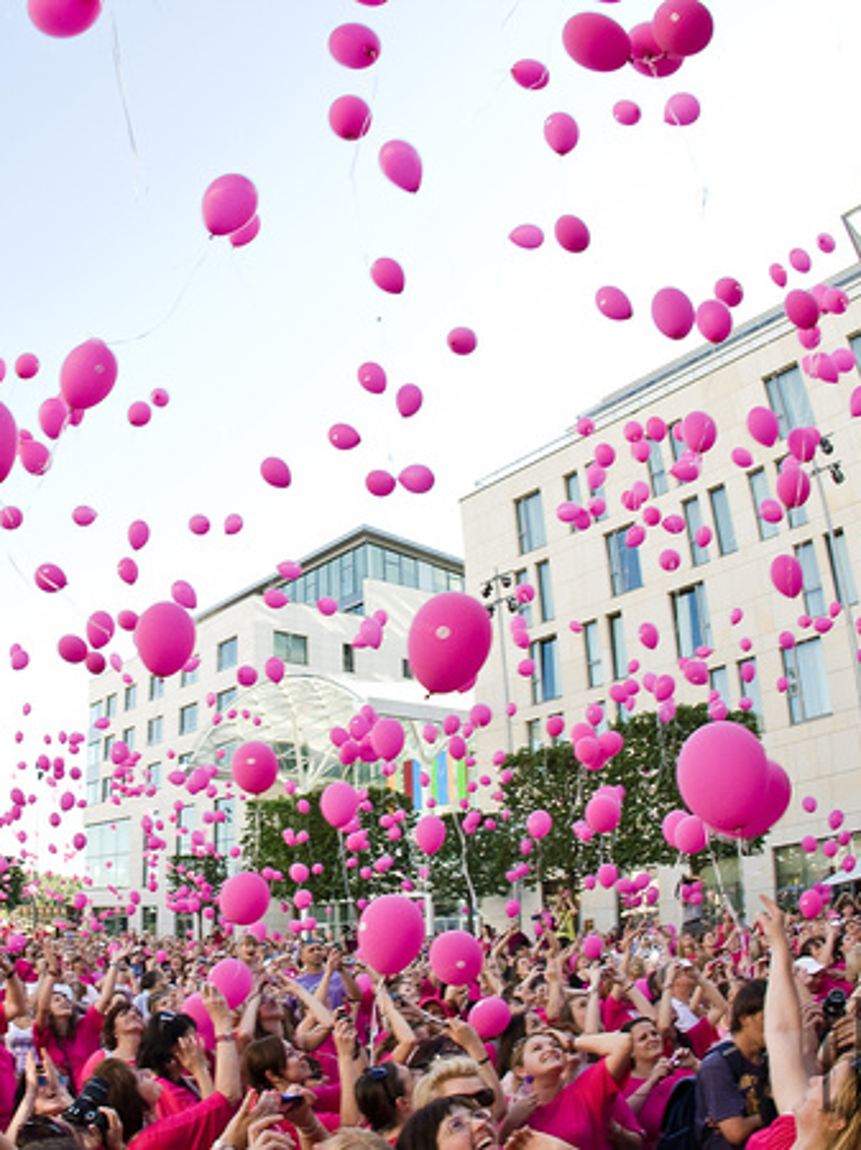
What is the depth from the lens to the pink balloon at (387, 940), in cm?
534.4
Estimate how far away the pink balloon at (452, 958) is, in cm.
571.9
